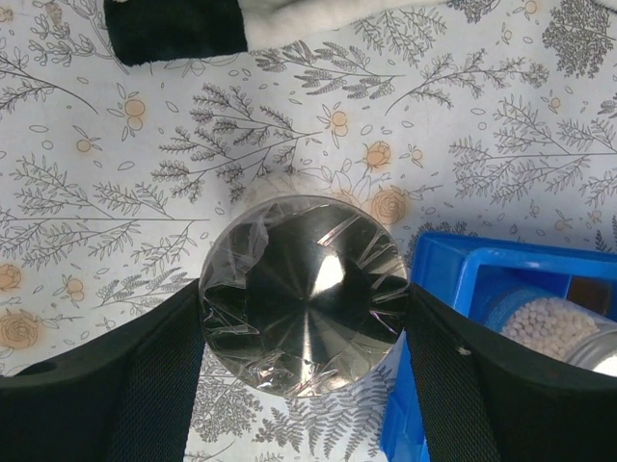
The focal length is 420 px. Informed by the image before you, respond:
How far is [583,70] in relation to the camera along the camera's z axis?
31.2 centimetres

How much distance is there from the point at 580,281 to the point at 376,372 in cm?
17.7

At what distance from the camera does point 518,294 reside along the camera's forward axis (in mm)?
246

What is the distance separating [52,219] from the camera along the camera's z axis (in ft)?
0.925

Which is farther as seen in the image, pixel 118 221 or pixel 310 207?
pixel 118 221

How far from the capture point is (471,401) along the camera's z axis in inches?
3.34

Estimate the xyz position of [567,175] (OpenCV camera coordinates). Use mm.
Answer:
(207, -44, 325)

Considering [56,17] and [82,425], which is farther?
[56,17]

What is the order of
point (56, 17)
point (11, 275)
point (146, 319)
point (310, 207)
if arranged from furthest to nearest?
point (11, 275) → point (56, 17) → point (310, 207) → point (146, 319)

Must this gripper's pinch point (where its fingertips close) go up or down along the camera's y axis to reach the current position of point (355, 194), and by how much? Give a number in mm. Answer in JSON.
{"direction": "up", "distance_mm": 47}

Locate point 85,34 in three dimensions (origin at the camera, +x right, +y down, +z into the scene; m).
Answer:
(-0.142, -0.126, 0.265)

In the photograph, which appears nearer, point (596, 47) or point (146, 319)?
point (146, 319)

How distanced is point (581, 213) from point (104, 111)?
14.50 inches

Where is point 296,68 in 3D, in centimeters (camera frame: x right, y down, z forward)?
(-0.8, -11.2, 28.5)

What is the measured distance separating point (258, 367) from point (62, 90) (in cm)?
24.0

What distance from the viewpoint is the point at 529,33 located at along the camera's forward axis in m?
0.302

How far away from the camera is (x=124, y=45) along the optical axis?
0.258 m

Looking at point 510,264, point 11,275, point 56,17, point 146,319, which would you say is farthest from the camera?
point 11,275

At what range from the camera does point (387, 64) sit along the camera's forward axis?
293 millimetres

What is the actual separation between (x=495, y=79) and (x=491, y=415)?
29.1cm

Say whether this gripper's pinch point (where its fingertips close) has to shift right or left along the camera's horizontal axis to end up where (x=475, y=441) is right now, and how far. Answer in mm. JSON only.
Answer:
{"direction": "right", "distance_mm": 34}

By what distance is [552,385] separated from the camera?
0.191 feet

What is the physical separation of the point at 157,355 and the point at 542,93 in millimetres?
331

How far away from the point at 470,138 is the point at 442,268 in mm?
108

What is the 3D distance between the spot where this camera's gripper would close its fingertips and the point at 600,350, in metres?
0.135

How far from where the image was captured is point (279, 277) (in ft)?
0.417

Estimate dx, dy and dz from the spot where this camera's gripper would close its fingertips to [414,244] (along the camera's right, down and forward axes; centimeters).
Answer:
(8.1, -1.0, 16.9)
